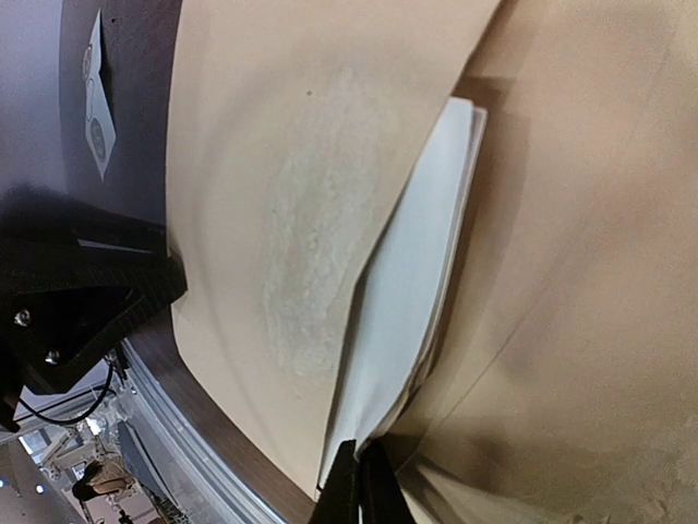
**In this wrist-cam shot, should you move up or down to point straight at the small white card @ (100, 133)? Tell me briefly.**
Up from the camera's view.

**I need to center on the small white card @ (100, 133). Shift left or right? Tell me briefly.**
Looks like left.

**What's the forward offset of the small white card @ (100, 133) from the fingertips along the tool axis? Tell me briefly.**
About 15.5 centimeters.

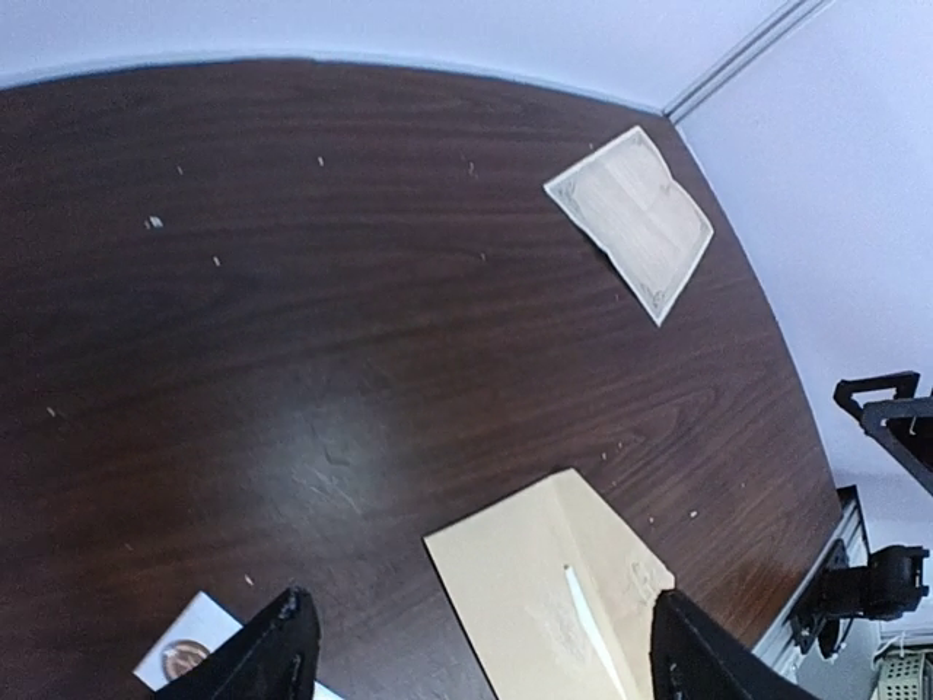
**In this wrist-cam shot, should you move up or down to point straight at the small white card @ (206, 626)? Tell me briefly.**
Down from the camera's view.

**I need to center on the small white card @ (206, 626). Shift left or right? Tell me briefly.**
Looks like left.

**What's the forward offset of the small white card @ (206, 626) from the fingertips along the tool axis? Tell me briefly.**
About 7.2 centimeters.

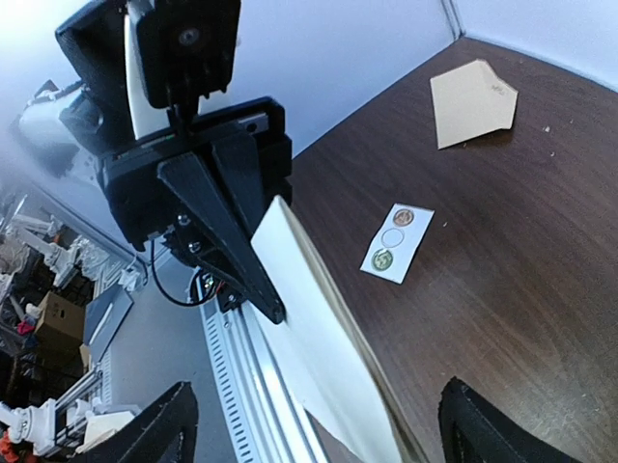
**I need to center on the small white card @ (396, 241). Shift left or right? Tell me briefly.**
Looks like right.

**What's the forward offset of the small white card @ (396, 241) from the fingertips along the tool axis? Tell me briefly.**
About 33.8 centimeters.

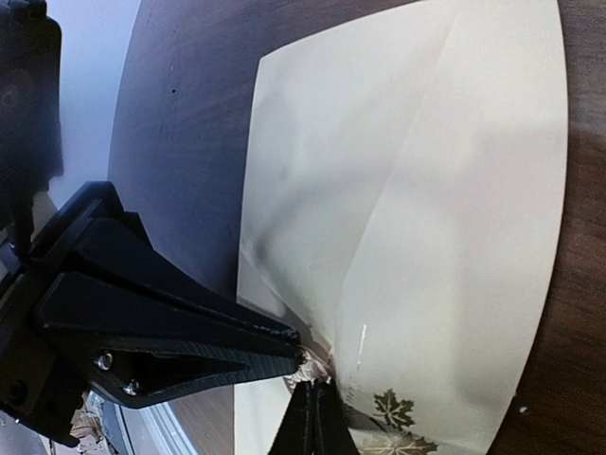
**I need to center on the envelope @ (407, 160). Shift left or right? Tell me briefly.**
Looks like right.

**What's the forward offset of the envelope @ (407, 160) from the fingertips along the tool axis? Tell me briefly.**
About 1.0 centimeters.

